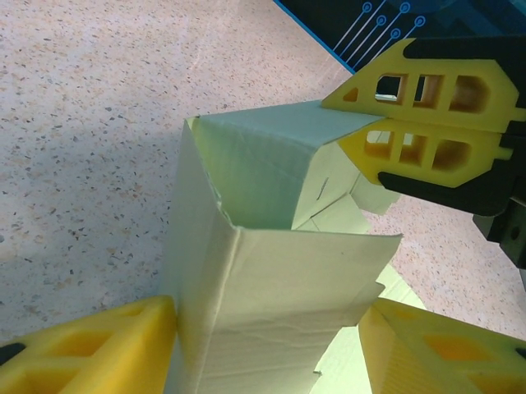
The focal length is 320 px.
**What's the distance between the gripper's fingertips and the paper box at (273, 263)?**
0.027 m

